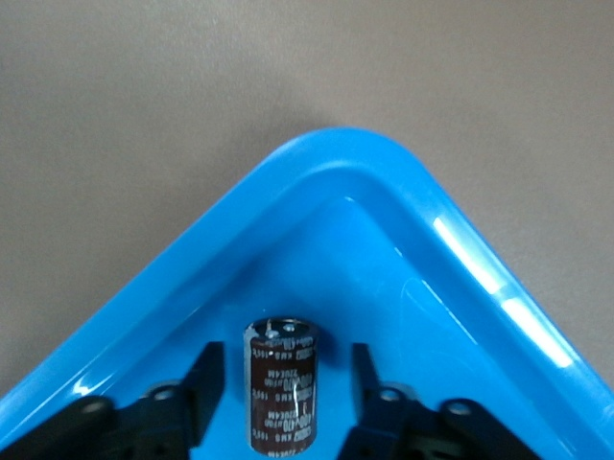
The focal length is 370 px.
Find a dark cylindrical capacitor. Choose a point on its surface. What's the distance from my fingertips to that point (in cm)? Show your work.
Where the fingertips would meet: pixel (286, 374), depth ~ 16.4 cm
Dark cylindrical capacitor: pixel (280, 344), depth ~ 13.2 cm
Ahead = object depth - fingertip depth = 13.2 - 16.4 = -3.2 cm
Right of the fingertips ~ 0.0 cm
Down from the fingertips ~ -2.3 cm
Distance = sqrt(ahead**2 + right**2 + down**2) = sqrt((-3.2)**2 + 0.0**2 + (-2.3)**2) = 3.9 cm
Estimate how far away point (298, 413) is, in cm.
13.7
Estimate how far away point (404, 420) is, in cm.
10.3
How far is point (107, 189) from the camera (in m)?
0.160
